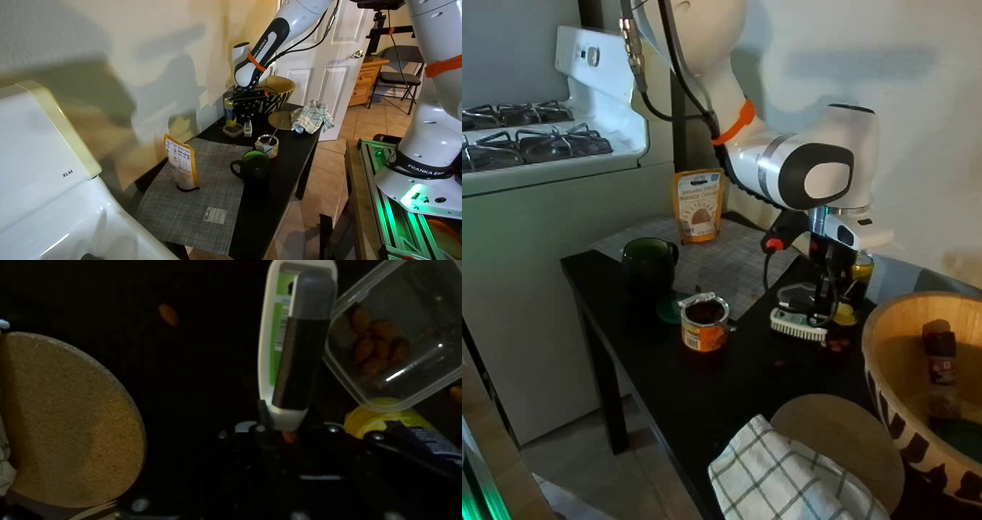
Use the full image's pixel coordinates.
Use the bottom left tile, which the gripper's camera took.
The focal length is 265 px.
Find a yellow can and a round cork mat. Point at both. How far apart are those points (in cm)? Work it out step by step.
Yellow can: pixel (425, 432), depth ≈ 16.1 cm
Round cork mat: pixel (83, 422), depth ≈ 23.1 cm
Gap in the image plane ≈ 24.8 cm
Depth gap = 23.1 − 16.1 = 7.0 cm
Straight-line distance = √(gap in the image plane² + depth gap²) = √(24.8² + 7.0²) = 25.8 cm
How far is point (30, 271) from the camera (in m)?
0.191
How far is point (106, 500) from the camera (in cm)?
27.0
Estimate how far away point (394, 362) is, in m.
0.190
